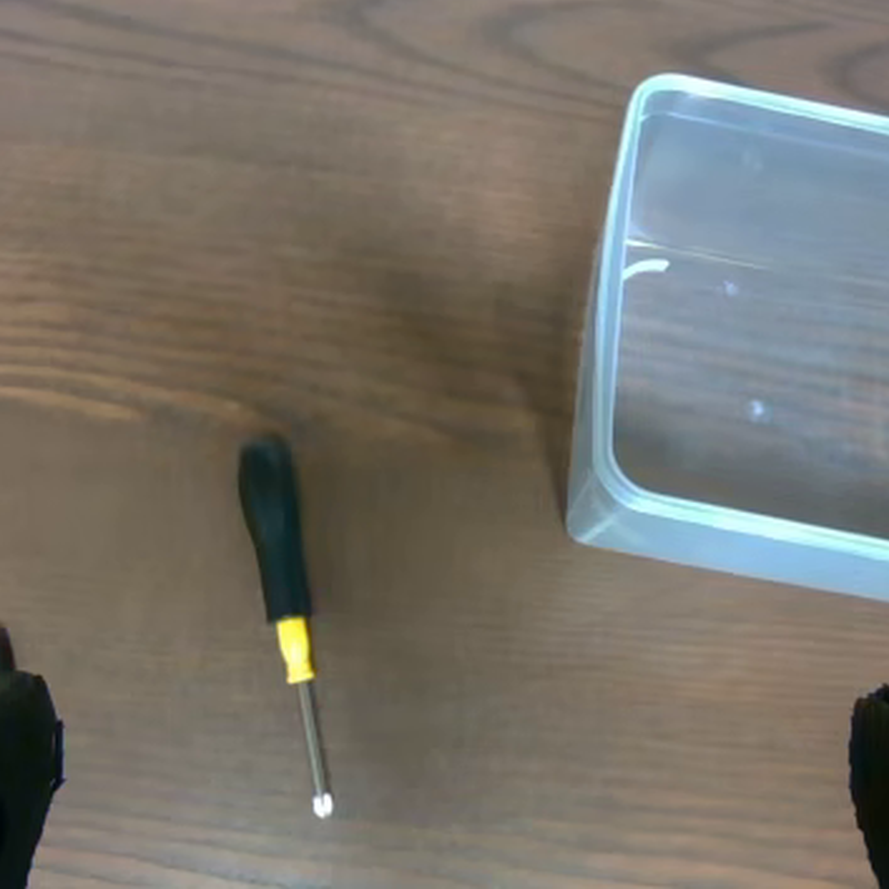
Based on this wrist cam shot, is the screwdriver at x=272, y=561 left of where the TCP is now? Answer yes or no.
Yes.
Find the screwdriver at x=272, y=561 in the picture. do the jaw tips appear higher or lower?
The jaw tips are lower in the picture.
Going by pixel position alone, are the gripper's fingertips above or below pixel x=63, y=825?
In the shot, the gripper's fingertips are above pixel x=63, y=825.
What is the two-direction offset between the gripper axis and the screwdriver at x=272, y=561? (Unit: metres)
It's 0.074 m to the left and 0.116 m down.
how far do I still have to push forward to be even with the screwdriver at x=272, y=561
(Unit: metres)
0.202 m along the approach axis.
